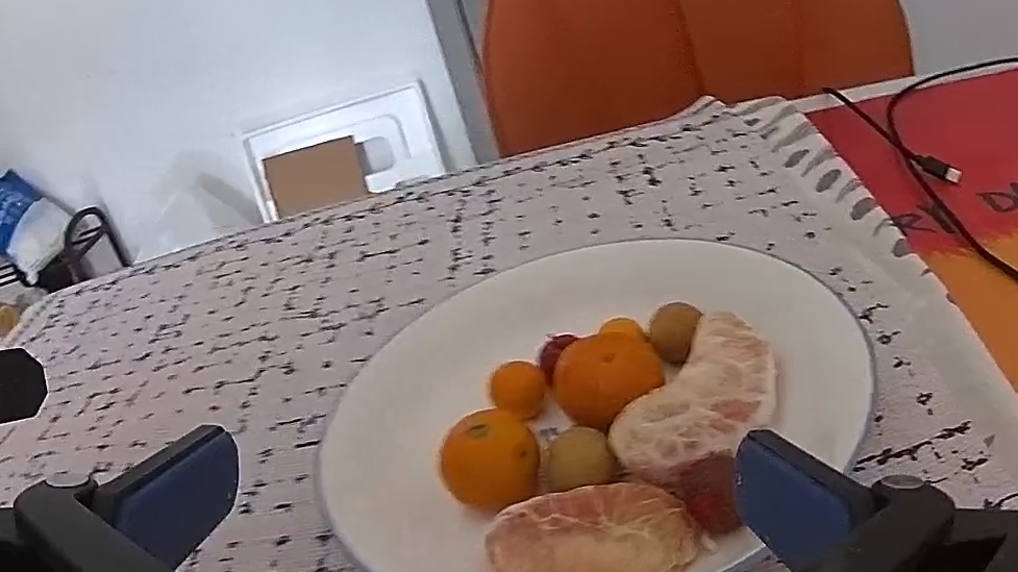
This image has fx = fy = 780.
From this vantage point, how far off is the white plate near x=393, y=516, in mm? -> The white plate near x=393, y=516 sits about 267 mm away.
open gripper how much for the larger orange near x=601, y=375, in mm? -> Just about 40 mm.
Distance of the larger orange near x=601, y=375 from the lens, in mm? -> It's about 279 mm away.
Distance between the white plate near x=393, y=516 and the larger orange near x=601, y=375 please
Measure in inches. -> It's about 3.6 in.
